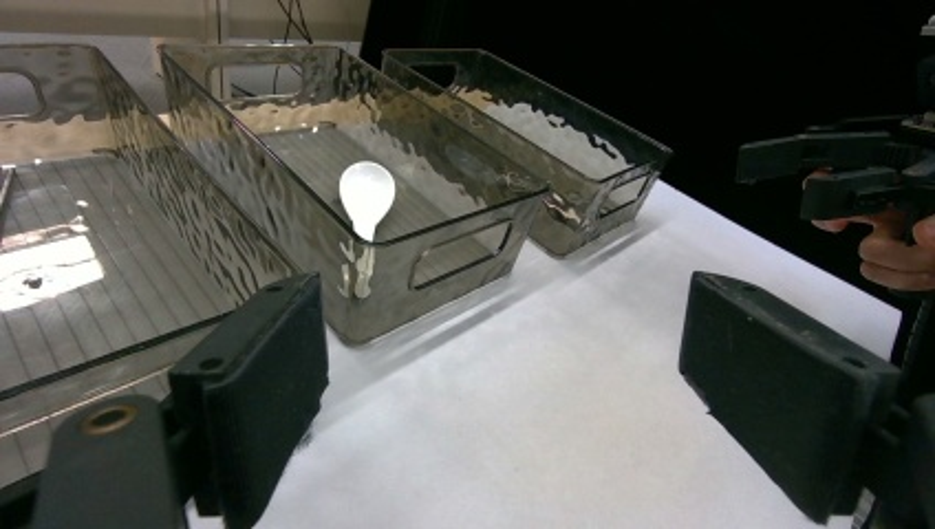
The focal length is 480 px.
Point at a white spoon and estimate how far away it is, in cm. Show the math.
Pixel: (369, 184)
Endpoints: (342, 201), (393, 201)
Size in the image = 393 - 342 = 51 px
Physical size ~ 3.8 cm
Depth = focal length * physical size / size in the image = 480 * 3.8 / 51 = 35.8 cm
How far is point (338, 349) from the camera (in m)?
0.270
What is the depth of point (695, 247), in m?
0.482
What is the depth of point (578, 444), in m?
0.263
